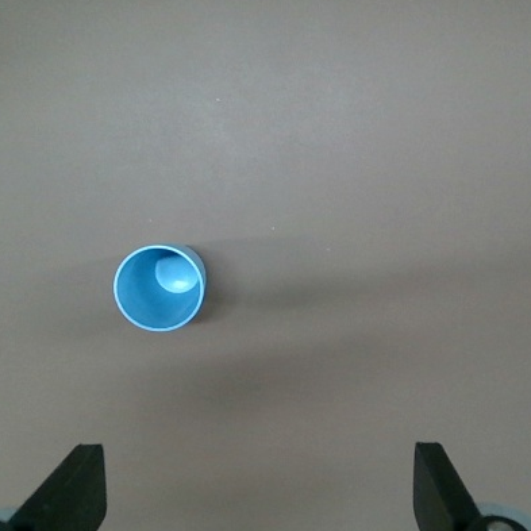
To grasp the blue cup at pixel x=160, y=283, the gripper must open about 9.3 centimeters.
